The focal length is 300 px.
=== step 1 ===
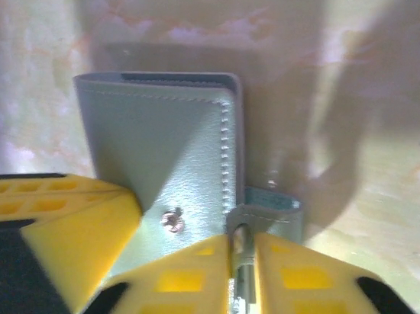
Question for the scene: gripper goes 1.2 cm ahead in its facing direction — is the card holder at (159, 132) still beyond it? yes
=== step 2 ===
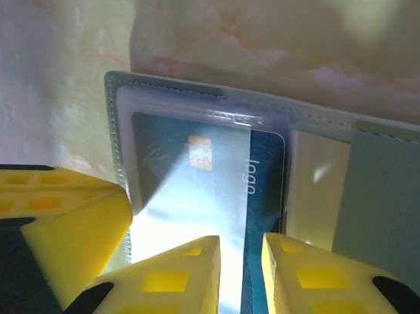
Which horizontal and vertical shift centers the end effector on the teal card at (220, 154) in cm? left by 0.7 / up by 2.5
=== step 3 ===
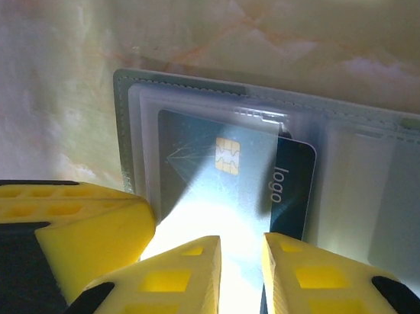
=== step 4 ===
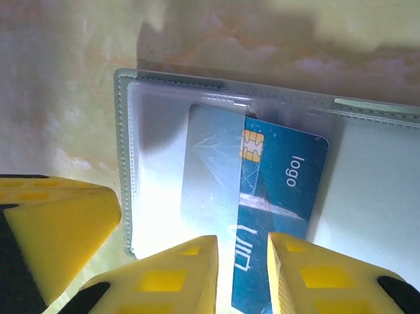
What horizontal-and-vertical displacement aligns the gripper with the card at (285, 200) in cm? right by 1.5 / up by 0.5
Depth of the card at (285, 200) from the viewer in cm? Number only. 10.7
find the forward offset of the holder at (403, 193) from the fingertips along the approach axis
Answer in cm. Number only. 0.6
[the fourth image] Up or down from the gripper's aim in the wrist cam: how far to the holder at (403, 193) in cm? up by 1.7
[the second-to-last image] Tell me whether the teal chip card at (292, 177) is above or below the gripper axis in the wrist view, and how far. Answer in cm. up by 2.5
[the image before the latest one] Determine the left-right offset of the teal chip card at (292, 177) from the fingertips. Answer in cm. right by 1.4
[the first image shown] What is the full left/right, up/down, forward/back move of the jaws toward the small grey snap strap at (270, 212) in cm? right by 0.9 / up by 0.9 / forward by 0.7
